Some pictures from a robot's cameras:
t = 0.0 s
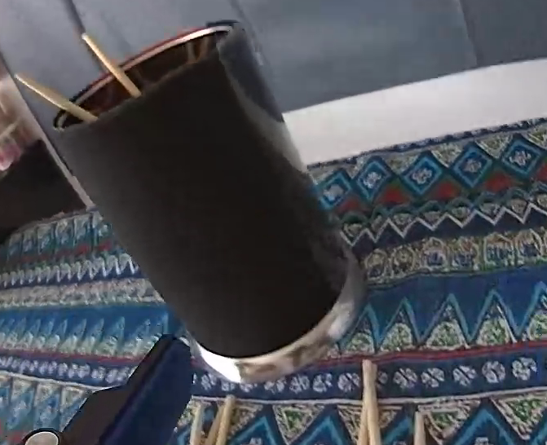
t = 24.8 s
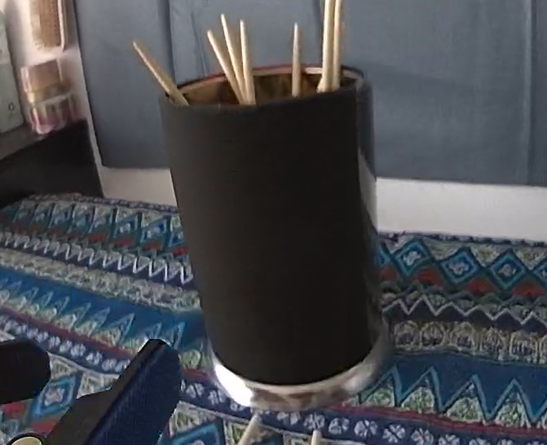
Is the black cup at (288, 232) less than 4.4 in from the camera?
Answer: No.
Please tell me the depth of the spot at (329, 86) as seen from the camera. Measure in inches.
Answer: 10.3
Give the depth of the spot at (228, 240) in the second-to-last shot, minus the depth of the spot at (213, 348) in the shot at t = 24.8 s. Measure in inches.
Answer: -2.8
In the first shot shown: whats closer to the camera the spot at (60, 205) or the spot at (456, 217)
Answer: spot at (456, 217)
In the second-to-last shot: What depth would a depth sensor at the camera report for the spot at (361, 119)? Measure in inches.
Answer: 18.8
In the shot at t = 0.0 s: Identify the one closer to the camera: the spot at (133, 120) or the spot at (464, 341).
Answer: spot at (133, 120)
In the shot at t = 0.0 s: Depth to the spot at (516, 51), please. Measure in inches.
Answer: 15.3
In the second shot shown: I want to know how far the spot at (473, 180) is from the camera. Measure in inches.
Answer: 18.3
